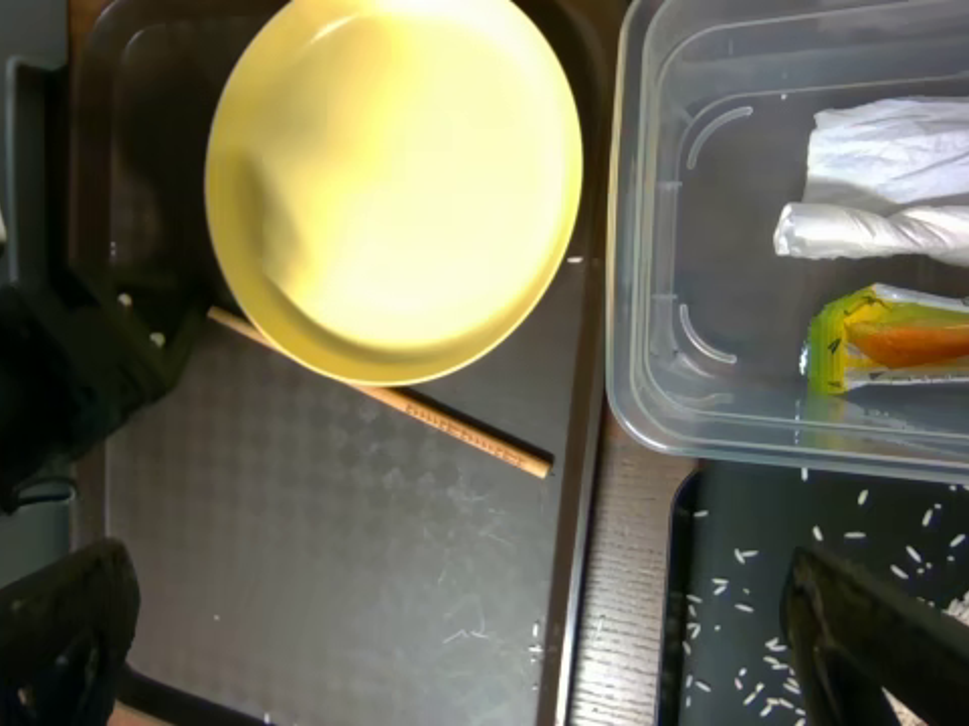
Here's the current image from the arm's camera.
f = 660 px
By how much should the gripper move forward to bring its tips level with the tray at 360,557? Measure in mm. About 193 millimeters.
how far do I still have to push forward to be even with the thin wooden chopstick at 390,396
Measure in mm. About 213 millimeters.
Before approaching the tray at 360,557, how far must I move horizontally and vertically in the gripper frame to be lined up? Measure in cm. 4.8 centimeters to the left and 16.2 centimeters down.
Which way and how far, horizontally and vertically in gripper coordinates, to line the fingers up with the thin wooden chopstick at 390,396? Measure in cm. 3.1 centimeters to the left and 7.8 centimeters down.
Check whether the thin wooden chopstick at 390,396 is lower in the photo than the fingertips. No.
